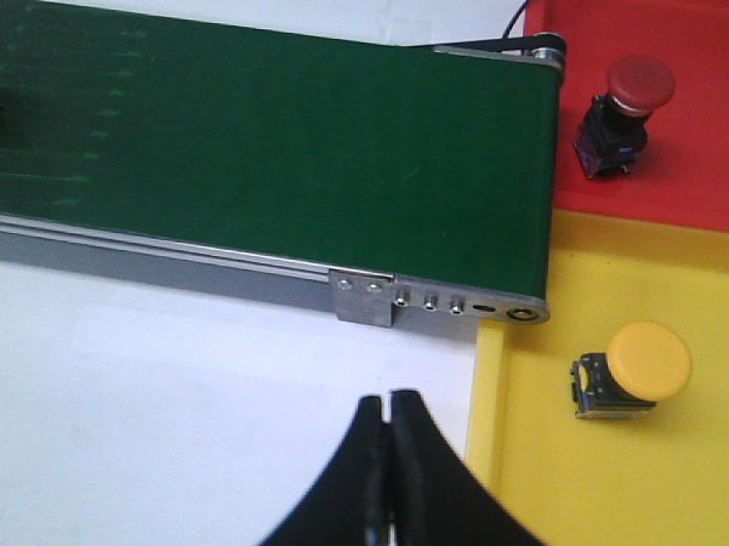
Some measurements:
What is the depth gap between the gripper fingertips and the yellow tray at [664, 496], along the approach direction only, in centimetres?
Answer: 16.5
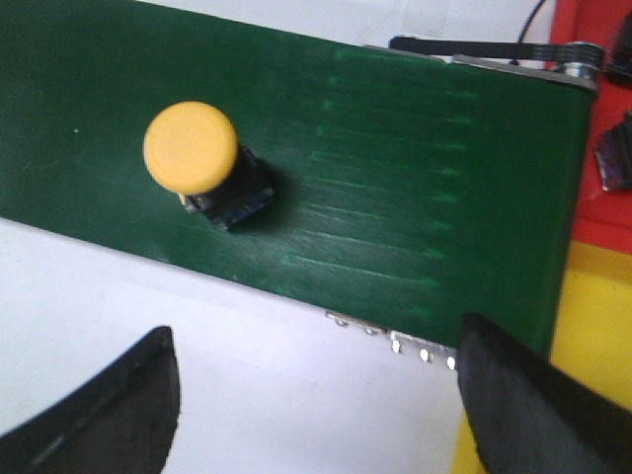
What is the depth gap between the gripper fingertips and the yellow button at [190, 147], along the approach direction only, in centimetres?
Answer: 11.0
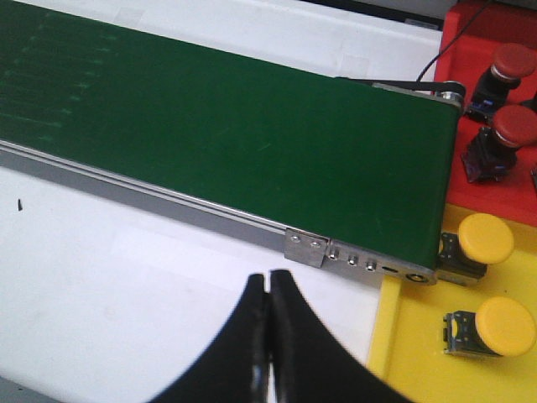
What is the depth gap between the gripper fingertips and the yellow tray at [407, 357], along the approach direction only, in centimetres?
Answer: 16.9
